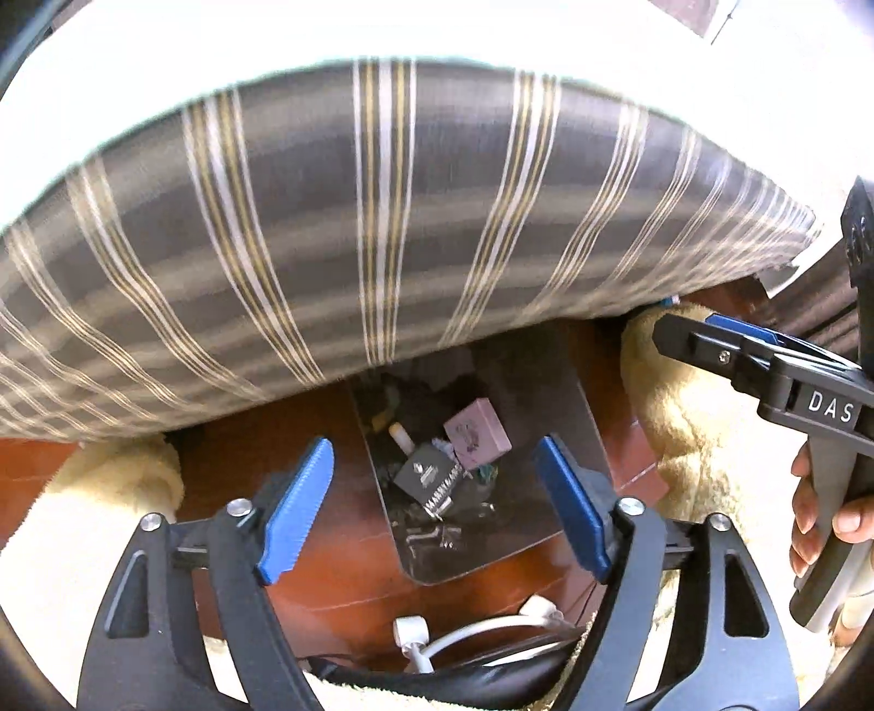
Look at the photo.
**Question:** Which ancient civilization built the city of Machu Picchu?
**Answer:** The Inca civilization

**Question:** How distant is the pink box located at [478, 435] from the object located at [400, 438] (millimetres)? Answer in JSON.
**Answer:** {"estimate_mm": 99}

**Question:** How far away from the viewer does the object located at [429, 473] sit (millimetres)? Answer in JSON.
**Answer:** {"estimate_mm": 400}

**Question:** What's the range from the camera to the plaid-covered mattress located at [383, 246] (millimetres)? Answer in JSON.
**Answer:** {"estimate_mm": 96}

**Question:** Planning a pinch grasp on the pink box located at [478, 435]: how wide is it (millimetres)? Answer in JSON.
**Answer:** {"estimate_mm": 70}

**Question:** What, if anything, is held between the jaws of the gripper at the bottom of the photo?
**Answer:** Nothing

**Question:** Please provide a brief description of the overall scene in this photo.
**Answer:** A large, bulging item covered in grey striped fabric with white and yellow lines fills the upper part of the view. Beneath it, a dark transparent panel on a reddish-brown floor holds a pink box, a dark box and other small items. Fuzzy cream material appears on both sides, and a hand holds a black device marked "DAS" at the right.

